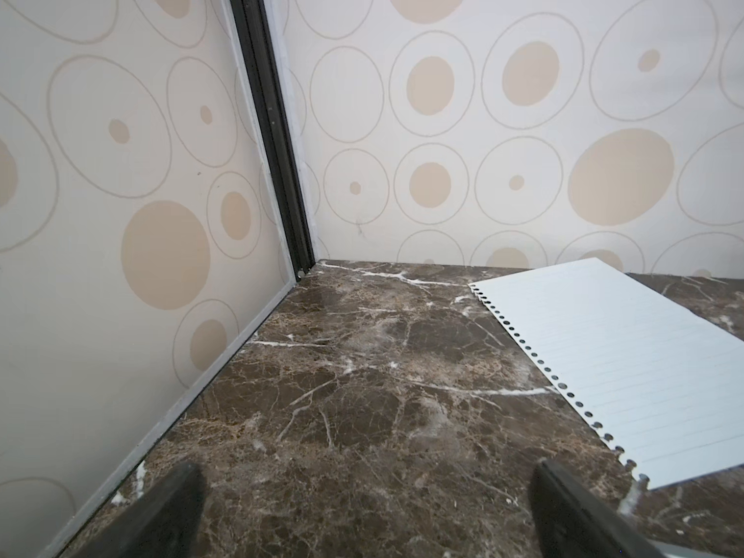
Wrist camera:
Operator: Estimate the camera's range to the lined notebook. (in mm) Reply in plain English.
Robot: The lined notebook sits about 257 mm away.
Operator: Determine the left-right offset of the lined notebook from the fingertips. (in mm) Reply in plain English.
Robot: Around 241 mm to the right.
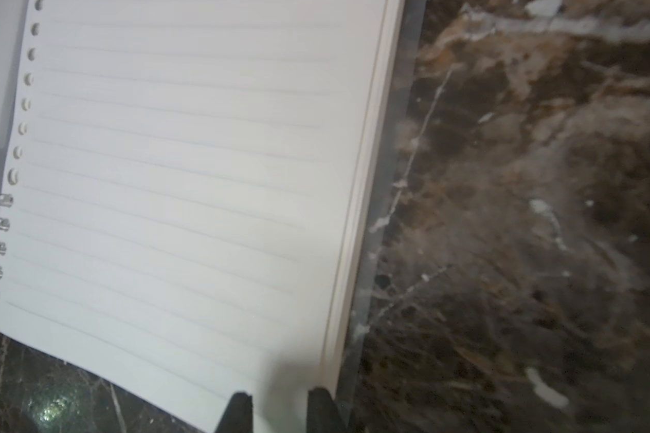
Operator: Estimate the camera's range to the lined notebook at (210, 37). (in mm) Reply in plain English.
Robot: The lined notebook sits about 115 mm away.
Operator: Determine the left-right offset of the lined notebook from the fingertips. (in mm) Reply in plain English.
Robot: Around 24 mm to the left.
